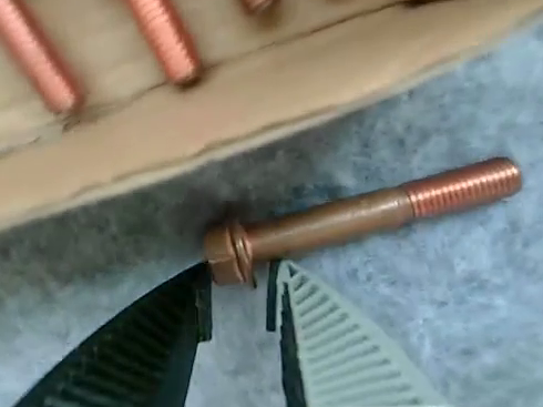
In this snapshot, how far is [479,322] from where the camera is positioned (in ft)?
0.44

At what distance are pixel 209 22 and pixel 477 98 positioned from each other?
57 millimetres

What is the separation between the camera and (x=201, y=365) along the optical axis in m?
0.13

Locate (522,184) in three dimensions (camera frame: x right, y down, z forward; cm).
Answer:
(5.6, -0.4, 11.7)

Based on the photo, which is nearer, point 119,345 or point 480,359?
point 119,345

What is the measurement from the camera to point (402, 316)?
132mm

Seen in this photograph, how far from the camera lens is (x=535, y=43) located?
102 millimetres

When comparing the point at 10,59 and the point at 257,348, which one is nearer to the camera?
the point at 10,59

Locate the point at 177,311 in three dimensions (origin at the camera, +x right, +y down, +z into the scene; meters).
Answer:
(-0.020, 0.023, 0.106)

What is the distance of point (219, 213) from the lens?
118mm

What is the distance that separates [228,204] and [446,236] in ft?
0.17

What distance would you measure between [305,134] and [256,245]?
2.7 cm

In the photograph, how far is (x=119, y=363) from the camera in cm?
8.9

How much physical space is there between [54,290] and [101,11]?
0.07 metres

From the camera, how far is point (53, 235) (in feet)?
0.38

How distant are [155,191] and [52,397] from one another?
0.166 ft

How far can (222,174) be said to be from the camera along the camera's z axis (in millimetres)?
114

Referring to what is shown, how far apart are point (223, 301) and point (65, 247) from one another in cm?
4.1

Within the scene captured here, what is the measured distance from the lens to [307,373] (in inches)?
3.40

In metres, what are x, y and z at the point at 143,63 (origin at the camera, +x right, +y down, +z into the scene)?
(-0.027, -0.030, 0.105)

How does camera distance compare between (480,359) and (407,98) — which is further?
(480,359)
